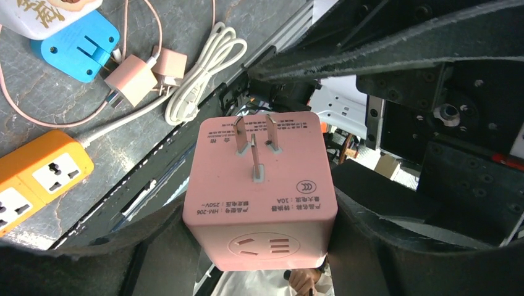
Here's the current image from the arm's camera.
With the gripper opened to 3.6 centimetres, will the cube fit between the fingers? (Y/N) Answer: N
